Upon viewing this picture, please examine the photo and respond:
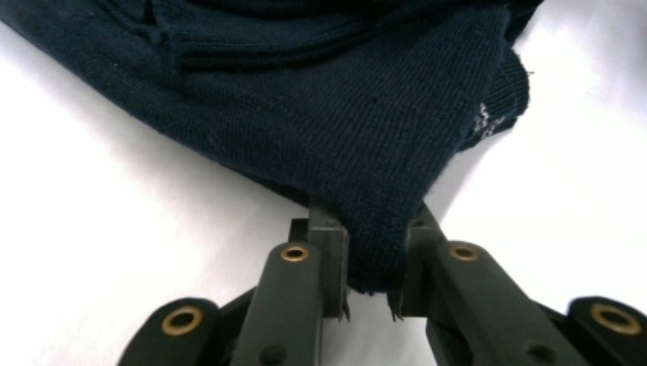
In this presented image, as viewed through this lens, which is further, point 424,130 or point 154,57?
point 154,57

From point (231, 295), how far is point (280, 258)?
0.038 meters

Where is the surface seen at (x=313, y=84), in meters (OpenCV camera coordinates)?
(-0.003, -0.030, 0.101)

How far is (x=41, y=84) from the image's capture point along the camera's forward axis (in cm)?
13.0

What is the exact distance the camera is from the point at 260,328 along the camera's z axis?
2.09 inches

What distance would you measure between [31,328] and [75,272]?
17 millimetres

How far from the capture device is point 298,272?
0.220 ft

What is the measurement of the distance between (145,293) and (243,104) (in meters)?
0.063

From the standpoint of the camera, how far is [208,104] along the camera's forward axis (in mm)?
97

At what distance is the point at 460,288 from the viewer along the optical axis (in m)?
0.061

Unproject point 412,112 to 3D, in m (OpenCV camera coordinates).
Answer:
(0.025, -0.019, 0.090)

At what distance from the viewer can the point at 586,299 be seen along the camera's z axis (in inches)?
2.44

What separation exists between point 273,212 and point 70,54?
4.00 inches

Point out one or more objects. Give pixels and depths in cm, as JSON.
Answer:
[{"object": "garment", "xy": [359, 153], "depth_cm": 8.4}]

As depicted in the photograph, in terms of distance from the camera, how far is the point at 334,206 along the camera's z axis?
3.25 inches

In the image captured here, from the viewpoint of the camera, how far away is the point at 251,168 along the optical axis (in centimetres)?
9.1

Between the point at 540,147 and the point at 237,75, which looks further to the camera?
the point at 540,147
